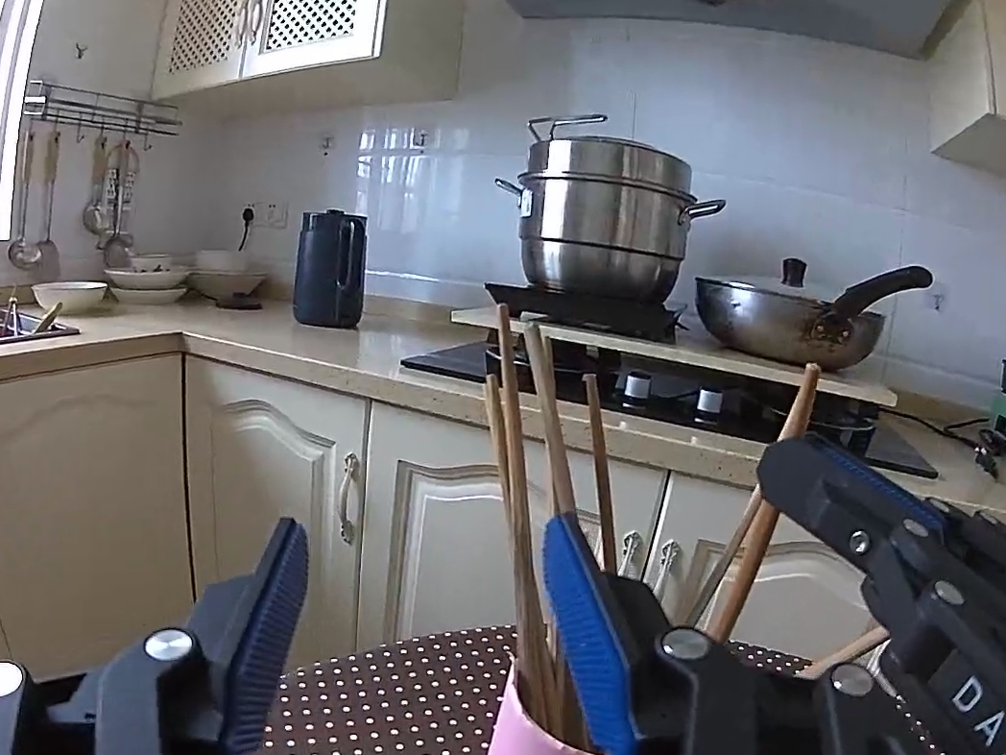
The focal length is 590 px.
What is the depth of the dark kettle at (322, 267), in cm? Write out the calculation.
True size ≈ 13.9 cm
Edge pixels: (295, 265), (365, 271)
Size in the image = sqrt((365 - 295)^2 + (271 - 265)^2) = 70 px
Depth = focal length * true size / size in the image = 590 * 13.9 / 70 = 117.2 cm
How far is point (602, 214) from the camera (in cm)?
80.5
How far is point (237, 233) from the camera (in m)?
1.653
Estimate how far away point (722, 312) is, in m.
0.754
